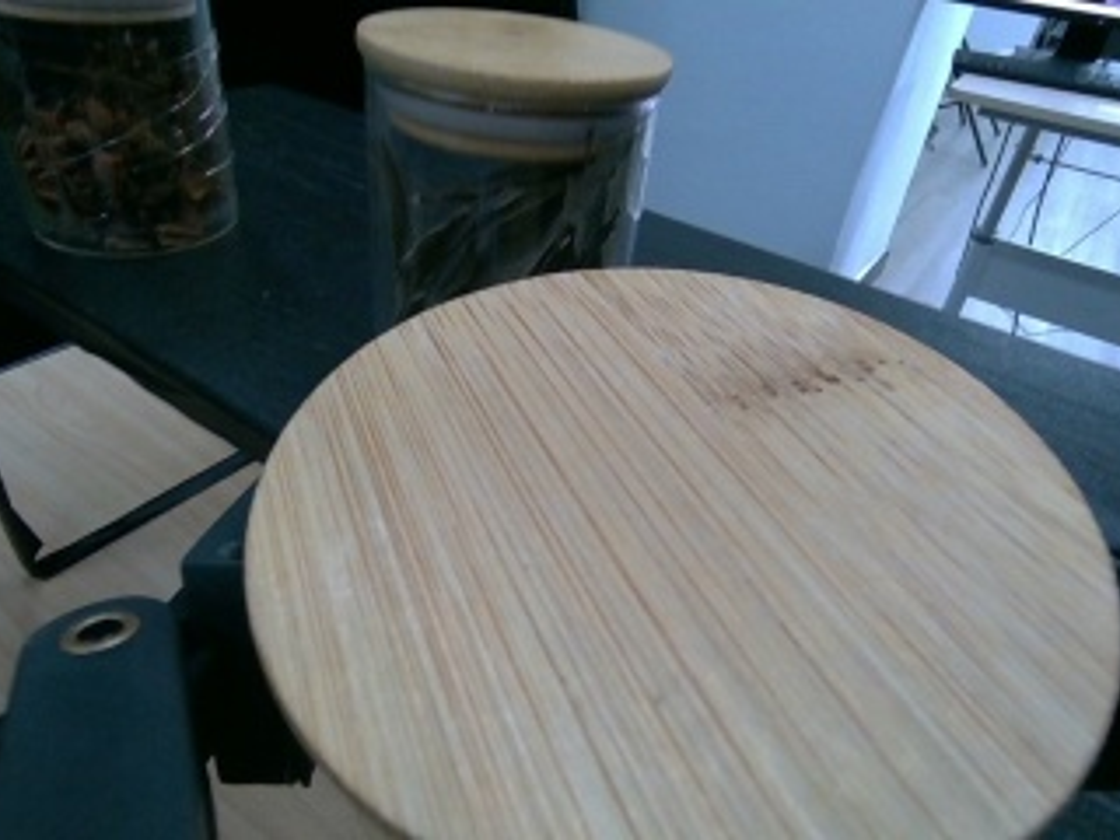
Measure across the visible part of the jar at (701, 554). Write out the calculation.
True size ≈ 7.8 cm
Endpoints: (246, 554), (1107, 554)
Apparent size = 1107 − 246 = 861 px
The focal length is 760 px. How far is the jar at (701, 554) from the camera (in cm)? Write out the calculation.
Depth = focal length × true size ÷ apparent size = 760 × 7.8 ÷ 861 = 6.9 cm
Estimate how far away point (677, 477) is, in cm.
7.5
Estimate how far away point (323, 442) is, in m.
0.078
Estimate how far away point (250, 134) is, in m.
0.350
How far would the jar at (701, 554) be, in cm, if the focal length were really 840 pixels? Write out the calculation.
Depth = focal length × true size ÷ apparent size = 840 × 7.8 ÷ 861 = 7.6 cm
